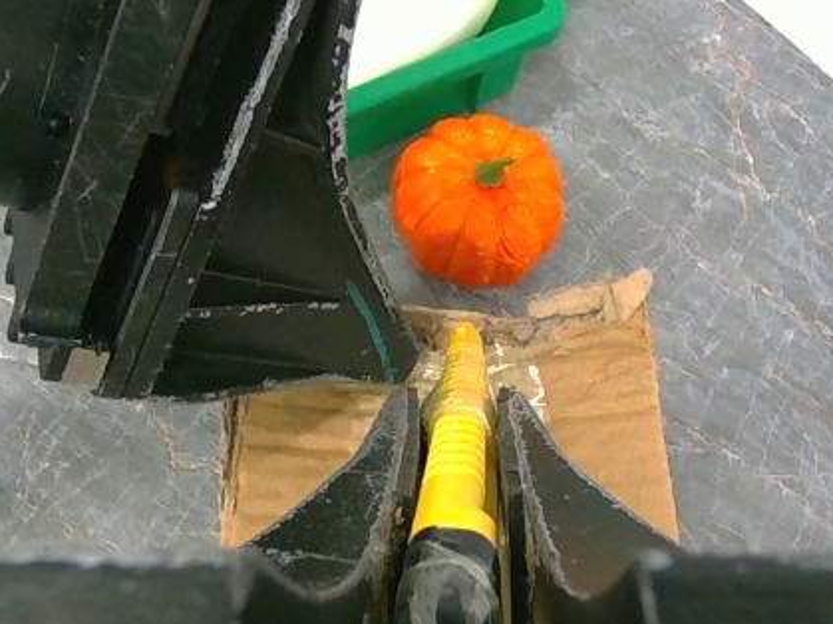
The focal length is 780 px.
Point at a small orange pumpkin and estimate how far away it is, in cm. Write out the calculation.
Location: (478, 185)
Edges: (478, 114), (478, 287)
Size in pixels = 287 - 114 = 173 px
Physical size ≈ 7.8 cm
Distance = focal length × physical size / size in pixels = 780 × 7.8 / 173 = 35.2 cm
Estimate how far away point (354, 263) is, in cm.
17.9
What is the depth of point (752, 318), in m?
0.386
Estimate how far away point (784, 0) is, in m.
0.468
